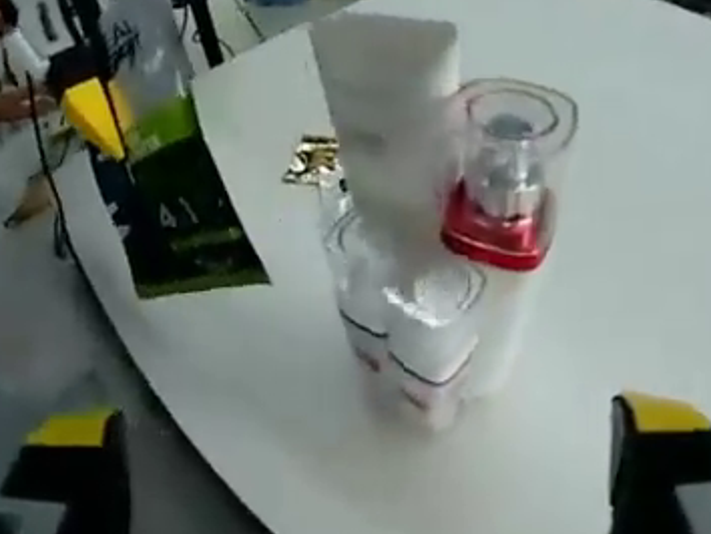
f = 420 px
how far the surface at <231, 259> from the surface at <372, 247>
Give it in cm. A rough figure will do.
=> 9 cm
what depth is the surface at <229, 426> at
Give it in cm. A rough figure will do.
=> 23 cm
What's the z-distance of the surface at <372, 189> from the camera (cm)? A rough figure will do.
=> 16 cm
I'd like the distance from the camera to the surface at <203, 203>. Give it in cm. A rough figure will do.
=> 19 cm
How far back from the lens is the surface at <493, 143> (cm)? A rough figure will do.
=> 11 cm
Let me know the depth of the surface at <231, 259>. Give it in cm. A rough figure will do.
=> 20 cm
What's the z-distance of the surface at <466, 225> from the camera (cm)? A rough figure will do.
=> 13 cm
At what distance from the camera does the surface at <372, 247> appear (cm)? A rough figure will do.
=> 15 cm
